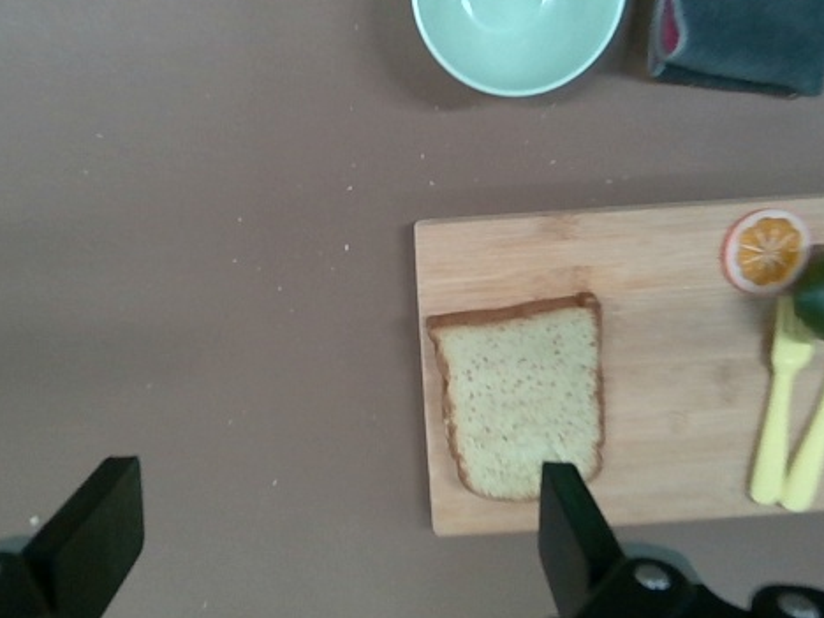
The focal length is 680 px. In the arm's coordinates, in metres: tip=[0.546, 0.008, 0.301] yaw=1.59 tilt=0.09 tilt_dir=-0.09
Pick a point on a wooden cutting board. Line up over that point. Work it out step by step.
Wooden cutting board: pixel (669, 439)
Going straight down, the gripper lands at: (375, 227)
Error right in the picture ≈ 0.209 m
Error up in the picture ≈ -0.156 m
Picture right, in the arm's axes = (cos(yaw), sin(yaw)) = (cos(1.59), sin(1.59)) = (-0.019, 1.000)
Picture up, in the arm's axes = (-sin(yaw), cos(yaw)) = (-1.000, -0.019)
Move = error right · picture right + error up · picture up = 0.209 · (-0.019, 1.000) + (-0.156) · (-1.000, -0.019) = (0.152, 0.212) m
New position = tip + move = (0.546, 0.008) + (0.152, 0.212) = (0.698, 0.220) m
Length of the move = √(0.152² + 0.212²) = 0.261 m
Lined up already (within 0.02 m)? 0.261 ≥ 0.02, so no
